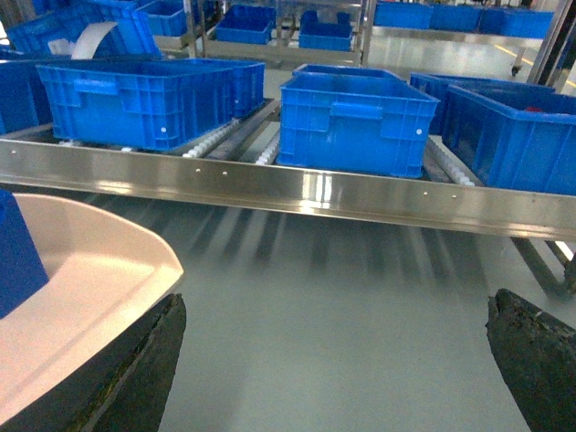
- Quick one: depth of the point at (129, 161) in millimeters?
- About 788mm.
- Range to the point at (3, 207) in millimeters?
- About 276mm.
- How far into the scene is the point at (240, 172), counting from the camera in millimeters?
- About 756mm.
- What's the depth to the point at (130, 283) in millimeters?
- About 281mm.
